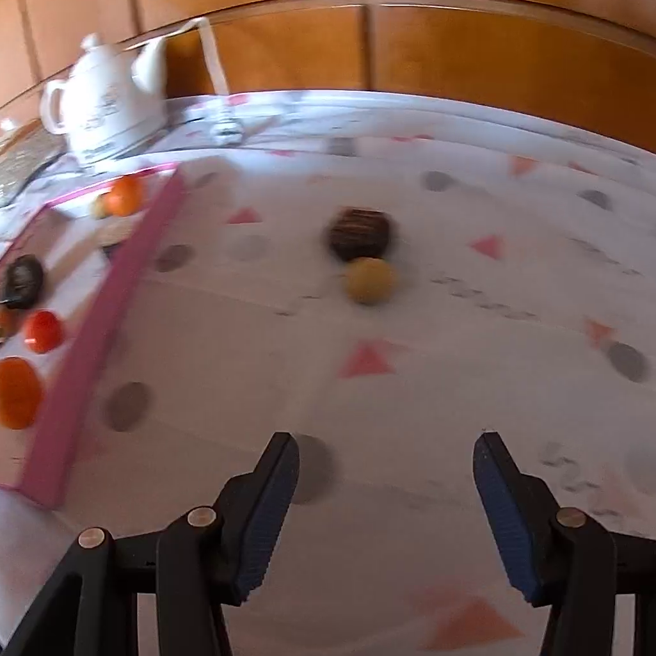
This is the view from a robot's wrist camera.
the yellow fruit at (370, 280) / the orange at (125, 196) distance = 9.6 in
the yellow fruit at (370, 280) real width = 1.1 in
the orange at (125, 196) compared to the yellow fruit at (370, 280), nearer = the yellow fruit
